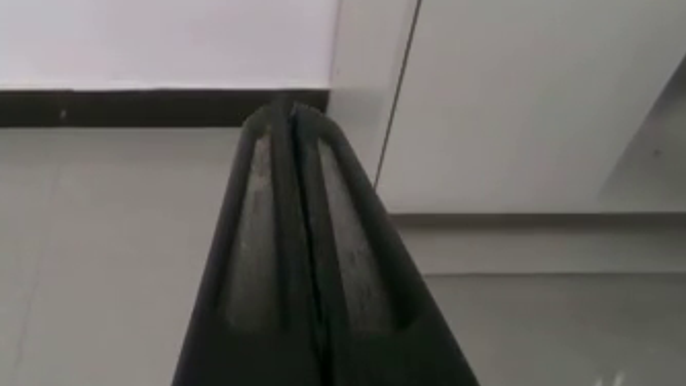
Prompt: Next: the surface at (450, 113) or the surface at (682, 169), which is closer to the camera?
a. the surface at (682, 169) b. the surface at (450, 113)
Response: b.

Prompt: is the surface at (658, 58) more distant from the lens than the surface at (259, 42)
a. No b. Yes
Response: a.

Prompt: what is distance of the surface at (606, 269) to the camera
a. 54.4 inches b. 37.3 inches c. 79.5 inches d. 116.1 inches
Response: b.

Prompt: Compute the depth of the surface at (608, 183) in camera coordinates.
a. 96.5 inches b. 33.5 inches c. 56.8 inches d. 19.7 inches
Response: b.

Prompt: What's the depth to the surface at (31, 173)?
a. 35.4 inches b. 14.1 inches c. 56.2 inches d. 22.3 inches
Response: a.

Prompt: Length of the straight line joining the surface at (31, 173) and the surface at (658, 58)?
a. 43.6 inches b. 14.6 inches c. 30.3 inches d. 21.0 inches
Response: c.

